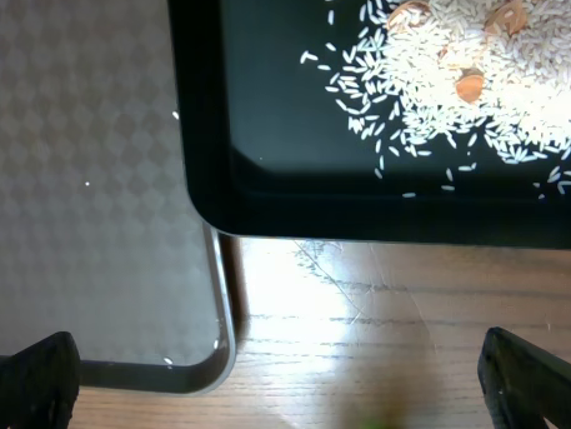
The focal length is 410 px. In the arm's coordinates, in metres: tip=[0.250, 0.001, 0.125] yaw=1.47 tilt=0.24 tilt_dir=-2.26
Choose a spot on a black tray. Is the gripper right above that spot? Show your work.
Black tray: pixel (281, 180)
Where the gripper would land: (319, 218)
Offset right in the picture ≈ -0.023 m
Offset up in the picture ≈ 0.015 m
Picture right, in the arm's axes = (cos(yaw), sin(yaw)) = (cos(1.47), sin(1.47)) = (0.101, 0.995)
Picture up, in the arm's axes = (-sin(yaw), cos(yaw)) = (-0.995, 0.101)
Move = offset right × picture right + offset up × picture up = -0.023 × (0.101, 0.995) + 0.015 × (-0.995, 0.101) = (-0.017, -0.021) m
Goal = tip + move = (0.250, 0.001) + (-0.017, -0.021) = (0.233, -0.020) m
Length of the move = √((-0.017)² + (-0.021)²) = 0.027 m
Lined up (within 0.02 m)? 0.027 ≥ 0.02, so no
